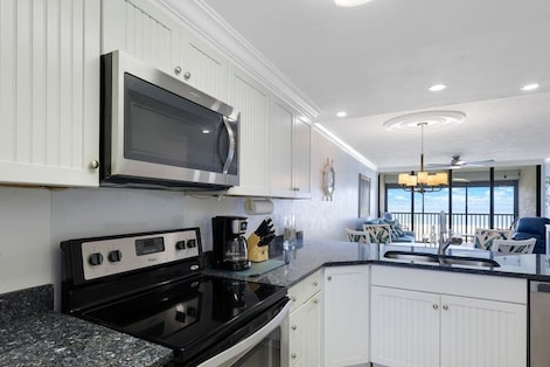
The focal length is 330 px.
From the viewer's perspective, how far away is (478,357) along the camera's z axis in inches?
82.3

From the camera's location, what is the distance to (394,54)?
2137 millimetres

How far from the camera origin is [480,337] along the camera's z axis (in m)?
2.08

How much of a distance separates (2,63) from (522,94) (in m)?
3.41

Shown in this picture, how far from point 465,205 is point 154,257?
983cm

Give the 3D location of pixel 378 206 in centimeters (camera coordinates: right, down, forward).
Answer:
(315, 73, 1015)

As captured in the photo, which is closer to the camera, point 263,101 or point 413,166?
point 263,101

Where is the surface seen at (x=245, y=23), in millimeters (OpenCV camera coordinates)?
(-159, -829, 1759)

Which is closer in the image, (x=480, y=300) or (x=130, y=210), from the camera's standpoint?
(x=130, y=210)

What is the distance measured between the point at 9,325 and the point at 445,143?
246 inches

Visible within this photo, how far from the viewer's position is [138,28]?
127cm

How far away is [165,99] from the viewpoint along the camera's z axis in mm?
1276

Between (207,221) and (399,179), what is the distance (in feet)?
15.7

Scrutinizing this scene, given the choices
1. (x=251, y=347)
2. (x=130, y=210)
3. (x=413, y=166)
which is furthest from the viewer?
(x=413, y=166)

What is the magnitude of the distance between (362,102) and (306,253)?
1451mm

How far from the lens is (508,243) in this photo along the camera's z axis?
4.24 m

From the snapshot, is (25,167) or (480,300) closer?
(25,167)

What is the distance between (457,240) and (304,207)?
5.34 feet

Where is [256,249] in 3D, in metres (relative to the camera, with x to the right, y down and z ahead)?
(-0.13, 0.46, 2.20)

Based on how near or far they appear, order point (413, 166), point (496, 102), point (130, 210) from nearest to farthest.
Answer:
point (130, 210) → point (496, 102) → point (413, 166)

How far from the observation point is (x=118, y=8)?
46.9 inches

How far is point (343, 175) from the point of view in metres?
5.94

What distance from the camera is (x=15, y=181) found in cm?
85
